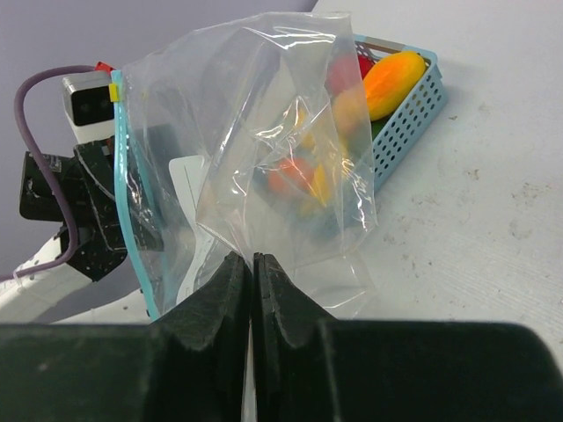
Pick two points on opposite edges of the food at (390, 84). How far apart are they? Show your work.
Real size ≈ 6.0 cm
Opposite edges: (371, 69), (406, 96)
Size in the image = √((406 − 371)² + (96 − 69)²) = 44 px
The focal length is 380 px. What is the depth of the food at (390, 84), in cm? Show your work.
Depth = focal length × real size ÷ size in the image = 380 × 6.0 ÷ 44 = 51.8 cm
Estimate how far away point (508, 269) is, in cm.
41.9
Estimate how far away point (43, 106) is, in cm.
66.6
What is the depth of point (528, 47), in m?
0.50
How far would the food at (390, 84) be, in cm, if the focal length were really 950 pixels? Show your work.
Depth = focal length × real size ÷ size in the image = 950 × 6.0 ÷ 44 = 129.5 cm
